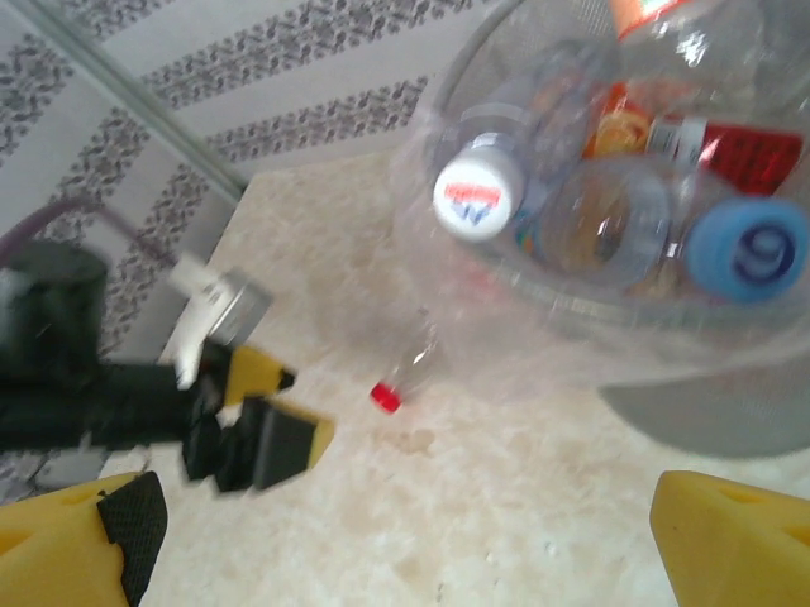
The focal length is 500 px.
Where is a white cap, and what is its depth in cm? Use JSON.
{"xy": [479, 190], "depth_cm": 18.5}
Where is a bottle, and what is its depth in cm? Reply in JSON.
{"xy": [710, 245], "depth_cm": 15.5}
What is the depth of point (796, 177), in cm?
27.6
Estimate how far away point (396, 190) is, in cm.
26.4
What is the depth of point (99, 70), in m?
0.761
